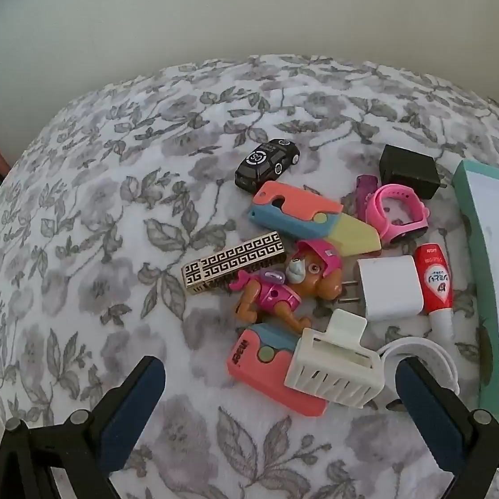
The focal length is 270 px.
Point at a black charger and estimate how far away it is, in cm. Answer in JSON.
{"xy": [408, 171], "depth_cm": 20.8}
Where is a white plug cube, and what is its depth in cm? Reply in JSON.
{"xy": [386, 291], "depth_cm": 17.0}
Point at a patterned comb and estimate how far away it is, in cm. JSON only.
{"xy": [231, 264], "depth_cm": 20.0}
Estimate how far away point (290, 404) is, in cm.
15.7
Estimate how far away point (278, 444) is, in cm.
16.1
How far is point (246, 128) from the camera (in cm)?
28.4
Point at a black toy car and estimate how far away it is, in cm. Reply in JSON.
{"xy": [267, 158], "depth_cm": 22.6}
